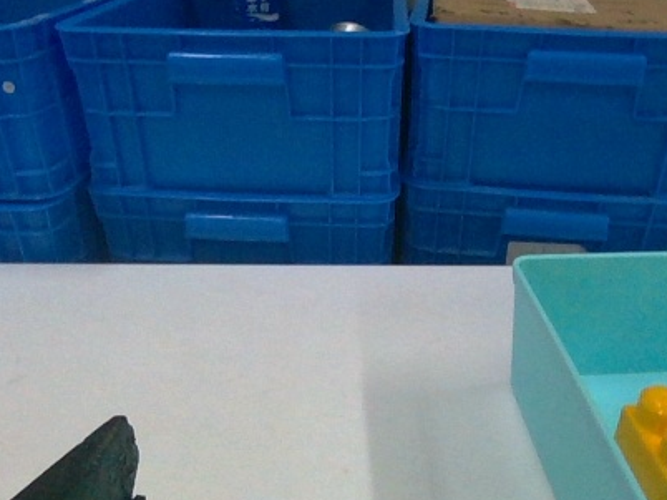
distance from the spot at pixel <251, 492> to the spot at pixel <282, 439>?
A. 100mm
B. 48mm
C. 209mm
B.
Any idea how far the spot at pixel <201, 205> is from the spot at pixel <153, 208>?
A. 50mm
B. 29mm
A.
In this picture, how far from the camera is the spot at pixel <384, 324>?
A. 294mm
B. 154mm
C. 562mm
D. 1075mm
C.
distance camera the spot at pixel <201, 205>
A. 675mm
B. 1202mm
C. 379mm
A.
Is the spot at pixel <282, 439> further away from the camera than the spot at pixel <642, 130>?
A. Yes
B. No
B.
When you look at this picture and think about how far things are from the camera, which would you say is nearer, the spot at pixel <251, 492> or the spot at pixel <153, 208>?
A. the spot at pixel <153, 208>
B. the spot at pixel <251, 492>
B.
